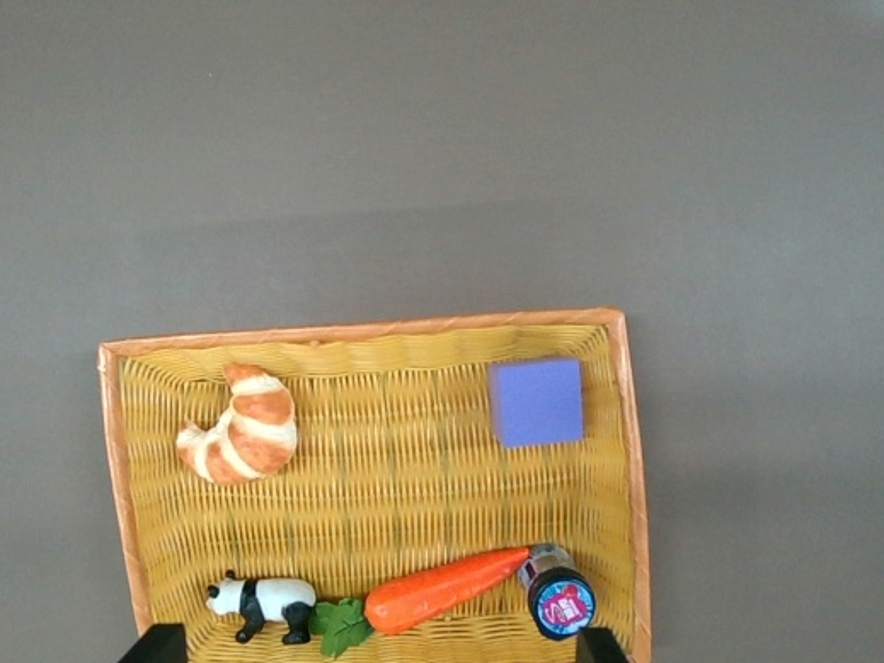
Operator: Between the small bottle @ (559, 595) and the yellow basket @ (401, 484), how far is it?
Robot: Around 159 mm.
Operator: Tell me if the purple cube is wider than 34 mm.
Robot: Yes.
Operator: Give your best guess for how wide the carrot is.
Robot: Around 33 mm.
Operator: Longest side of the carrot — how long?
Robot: Around 136 mm.
